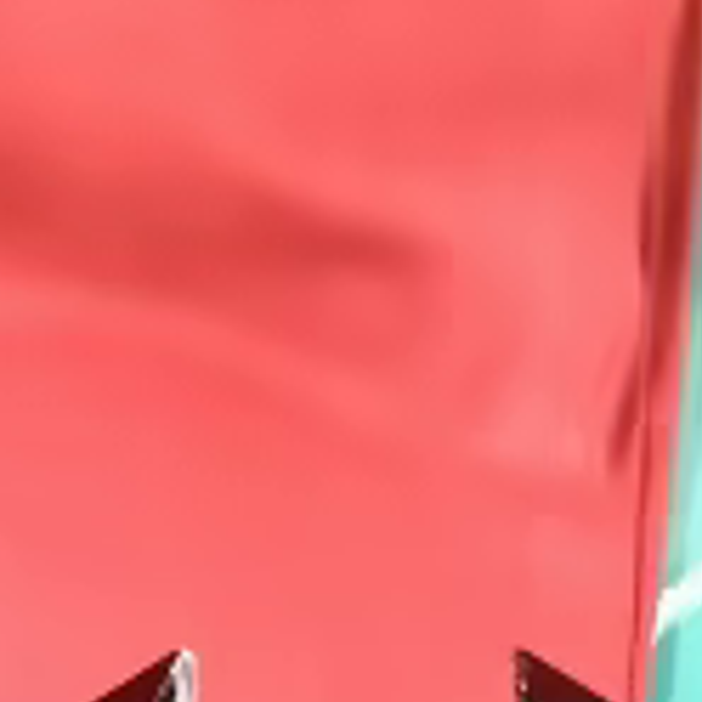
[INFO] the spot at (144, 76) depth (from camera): 280 mm.
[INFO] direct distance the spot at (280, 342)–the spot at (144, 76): 63 mm.
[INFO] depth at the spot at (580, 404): 278 mm.
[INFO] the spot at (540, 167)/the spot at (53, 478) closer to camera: The spot at (540, 167).
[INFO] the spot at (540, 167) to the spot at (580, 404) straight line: 50 mm.
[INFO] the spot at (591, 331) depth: 272 mm.
